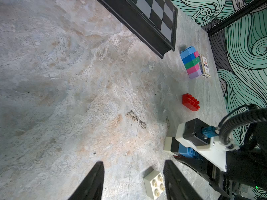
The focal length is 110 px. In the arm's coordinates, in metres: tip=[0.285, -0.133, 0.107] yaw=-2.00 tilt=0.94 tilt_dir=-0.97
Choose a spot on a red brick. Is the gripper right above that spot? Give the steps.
Red brick: pixel (190, 101)
Going straight down, the gripper lands at: (96, 153)
Offset right in the image ~ 0.274 m
Offset up in the image ~ 0.122 m
Image right, in the arm's axes = (cos(yaw), sin(yaw)) = (cos(-2.00), sin(-2.00)) = (-0.416, -0.909)
Image up, in the arm's axes = (-sin(yaw), cos(yaw)) = (0.909, -0.416)
Move = offset right * image right + offset up * image up = 0.274 * (-0.416, -0.909) + 0.122 * (0.909, -0.416) = (-0.003, -0.300) m
Target = tip + move = (0.285, -0.133) + (-0.003, -0.300) = (0.282, -0.433) m
Distance to move = sqrt((-0.003)**2 + (-0.300)**2) = 0.300 m
Lined up (within 0.02 m)? 0.300 >= 0.02, so no
